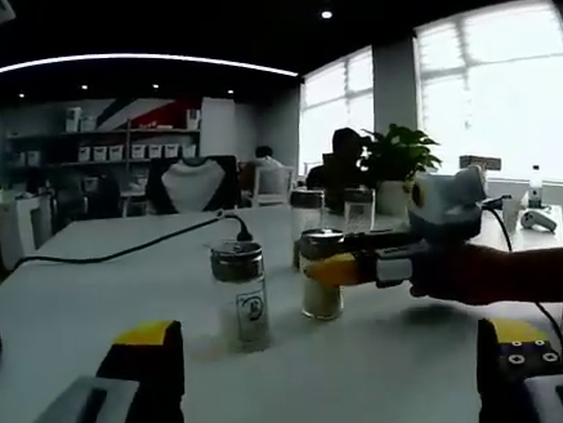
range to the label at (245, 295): 206 millimetres
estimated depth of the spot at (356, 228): 459 millimetres
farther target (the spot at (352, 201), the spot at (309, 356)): the spot at (352, 201)
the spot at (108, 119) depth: 4160 millimetres
